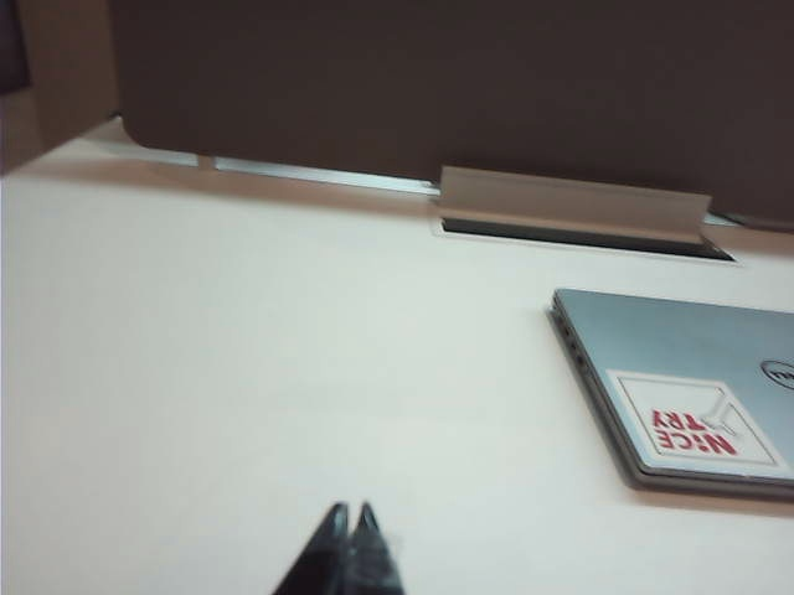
Q: Side offset from my fingertips to the white sticker at (x=690, y=418) (centimeters)?
A: 19.7 right
Q: Side offset from my fingertips to the laptop at (x=690, y=381) (centimeters)?
A: 21.6 right
Q: Find the distance between the white sticker at (x=690, y=418) and the camera. Report lengths in centimeters. Leave out the unit.
A: 38.0
